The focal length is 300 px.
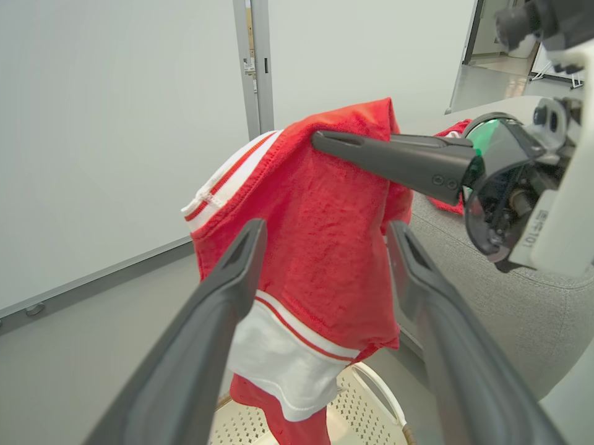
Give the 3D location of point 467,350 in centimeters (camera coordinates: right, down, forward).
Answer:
(3.5, 2.7, 6.1)

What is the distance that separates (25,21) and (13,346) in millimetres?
652

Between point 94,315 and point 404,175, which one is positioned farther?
point 94,315

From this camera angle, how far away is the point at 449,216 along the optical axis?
44.7cm

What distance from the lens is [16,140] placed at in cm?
54.4

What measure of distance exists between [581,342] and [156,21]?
864 mm

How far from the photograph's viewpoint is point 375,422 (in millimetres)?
456

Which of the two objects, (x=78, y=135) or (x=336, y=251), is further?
(x=78, y=135)

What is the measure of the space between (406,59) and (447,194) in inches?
43.18

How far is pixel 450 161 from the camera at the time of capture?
0.128 metres

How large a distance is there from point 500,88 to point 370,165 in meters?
3.623

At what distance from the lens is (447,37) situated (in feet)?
3.596

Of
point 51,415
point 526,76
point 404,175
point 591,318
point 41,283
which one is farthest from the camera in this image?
point 526,76

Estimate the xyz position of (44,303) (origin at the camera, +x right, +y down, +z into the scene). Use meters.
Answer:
(-0.616, 0.198, 0.768)

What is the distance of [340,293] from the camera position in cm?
18.0

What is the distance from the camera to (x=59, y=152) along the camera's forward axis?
591 mm

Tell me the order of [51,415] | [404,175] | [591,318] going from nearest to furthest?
[404,175], [591,318], [51,415]

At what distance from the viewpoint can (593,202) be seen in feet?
0.294

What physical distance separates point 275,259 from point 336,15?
33.18 inches

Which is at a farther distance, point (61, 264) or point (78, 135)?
point (61, 264)

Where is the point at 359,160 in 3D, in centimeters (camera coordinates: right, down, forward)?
(3.2, -3.1, 14.9)

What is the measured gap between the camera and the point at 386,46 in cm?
93.8

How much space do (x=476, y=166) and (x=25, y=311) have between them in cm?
98.6
